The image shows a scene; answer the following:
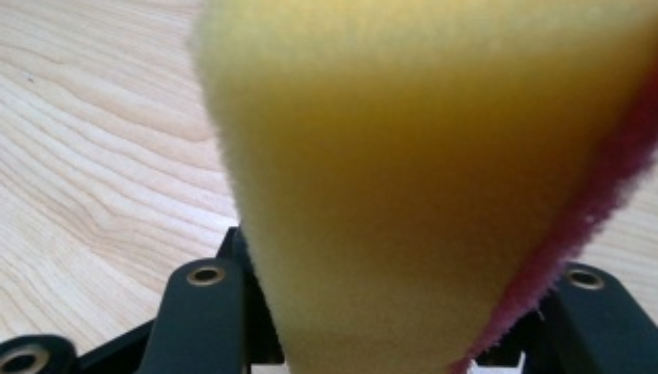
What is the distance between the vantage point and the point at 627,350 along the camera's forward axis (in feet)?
0.191

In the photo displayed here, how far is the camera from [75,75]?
0.906ft

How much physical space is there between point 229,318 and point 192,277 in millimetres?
15

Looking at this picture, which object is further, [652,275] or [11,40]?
[11,40]

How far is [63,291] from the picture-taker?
0.182 meters

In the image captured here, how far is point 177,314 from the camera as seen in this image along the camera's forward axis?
0.066 m

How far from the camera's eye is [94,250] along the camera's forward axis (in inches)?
7.62

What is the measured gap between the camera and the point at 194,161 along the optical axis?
225mm

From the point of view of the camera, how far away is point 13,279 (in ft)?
0.612

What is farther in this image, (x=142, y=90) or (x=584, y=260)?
(x=142, y=90)

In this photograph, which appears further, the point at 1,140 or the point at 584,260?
the point at 1,140

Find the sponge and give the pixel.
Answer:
[432, 179]

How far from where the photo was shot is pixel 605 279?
2.97 inches

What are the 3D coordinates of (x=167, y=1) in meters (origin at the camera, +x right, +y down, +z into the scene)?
(-0.119, -0.136, 0.331)

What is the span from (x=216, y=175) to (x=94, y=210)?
0.057 metres

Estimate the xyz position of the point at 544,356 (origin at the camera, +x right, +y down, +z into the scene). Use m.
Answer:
(0.034, 0.027, 0.071)

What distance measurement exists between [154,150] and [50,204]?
0.053 meters

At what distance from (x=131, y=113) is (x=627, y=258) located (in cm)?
25.0
